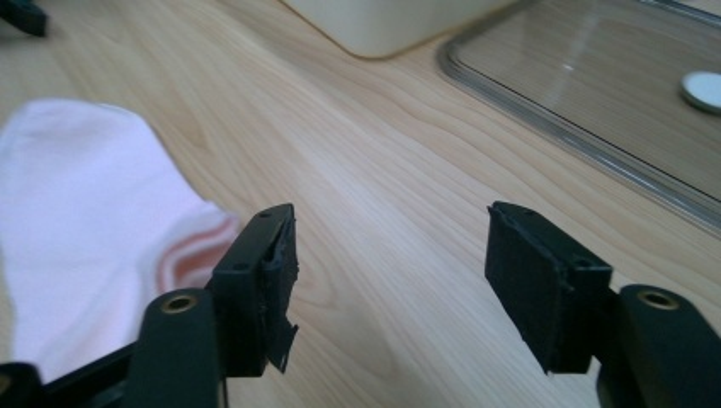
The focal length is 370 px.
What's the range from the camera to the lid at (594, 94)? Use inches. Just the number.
9.1

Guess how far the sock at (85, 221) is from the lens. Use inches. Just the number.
7.0

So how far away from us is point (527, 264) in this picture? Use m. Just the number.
0.080

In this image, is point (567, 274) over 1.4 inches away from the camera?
yes

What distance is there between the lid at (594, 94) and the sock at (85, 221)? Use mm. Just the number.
296

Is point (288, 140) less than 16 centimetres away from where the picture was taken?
no

